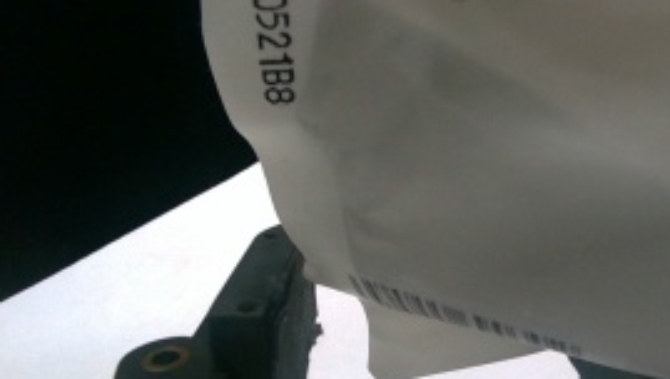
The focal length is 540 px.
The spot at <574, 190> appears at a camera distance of 0.055 m.
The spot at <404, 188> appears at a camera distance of 0.065 m.
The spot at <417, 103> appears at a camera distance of 0.063 m.
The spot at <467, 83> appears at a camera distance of 0.060 m.
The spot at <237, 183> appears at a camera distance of 0.501 m.
